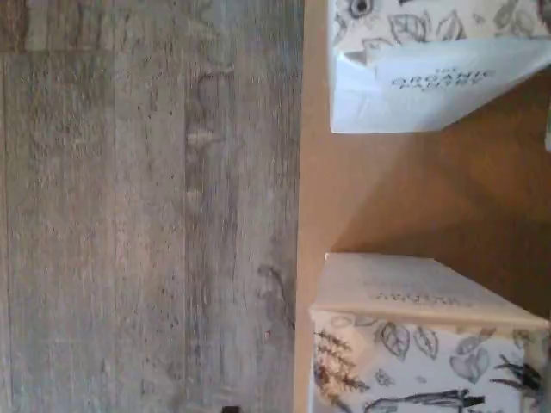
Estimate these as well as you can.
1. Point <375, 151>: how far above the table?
Its height is 0.0 centimetres.
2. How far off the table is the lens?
It's 32.6 centimetres up.
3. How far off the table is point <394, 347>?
Its height is 18.9 centimetres.
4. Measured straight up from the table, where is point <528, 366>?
Its height is 18.9 centimetres.
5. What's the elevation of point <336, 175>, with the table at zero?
Its height is 0.0 centimetres.
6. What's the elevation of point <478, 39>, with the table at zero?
Its height is 18.8 centimetres.
